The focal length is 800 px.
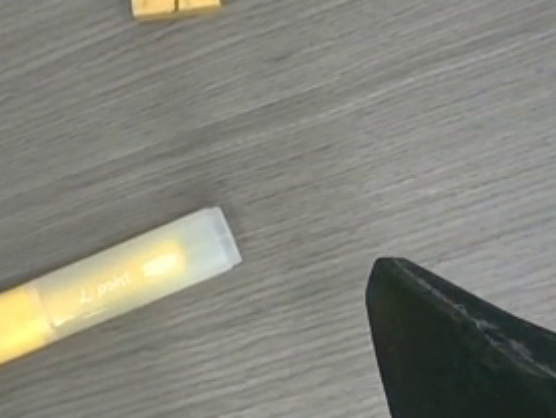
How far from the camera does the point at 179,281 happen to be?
281 mm

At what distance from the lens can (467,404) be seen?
113mm

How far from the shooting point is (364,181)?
0.29m

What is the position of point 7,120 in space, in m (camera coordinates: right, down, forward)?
(-0.105, -0.034, 0.297)

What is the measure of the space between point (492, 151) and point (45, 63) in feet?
0.55

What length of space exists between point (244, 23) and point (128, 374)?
0.450 feet

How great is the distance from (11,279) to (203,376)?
0.08 m

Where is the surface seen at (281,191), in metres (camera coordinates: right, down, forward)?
(0.000, -0.007, 0.294)

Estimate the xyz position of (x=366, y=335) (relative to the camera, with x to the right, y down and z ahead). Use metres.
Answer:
(0.030, 0.044, 0.292)

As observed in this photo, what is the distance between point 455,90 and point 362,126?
35 mm

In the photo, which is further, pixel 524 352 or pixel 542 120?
pixel 542 120

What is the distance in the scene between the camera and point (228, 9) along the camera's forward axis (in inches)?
11.59

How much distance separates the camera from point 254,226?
29.4 centimetres

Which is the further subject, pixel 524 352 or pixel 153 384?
pixel 153 384

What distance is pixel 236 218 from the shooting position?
294mm

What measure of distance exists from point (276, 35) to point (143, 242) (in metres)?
0.09

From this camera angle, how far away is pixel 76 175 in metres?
0.30

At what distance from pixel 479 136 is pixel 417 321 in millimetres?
174

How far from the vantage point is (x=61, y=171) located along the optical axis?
0.30 m

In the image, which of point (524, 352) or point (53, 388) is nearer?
point (524, 352)

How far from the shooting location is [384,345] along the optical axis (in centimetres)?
14.6
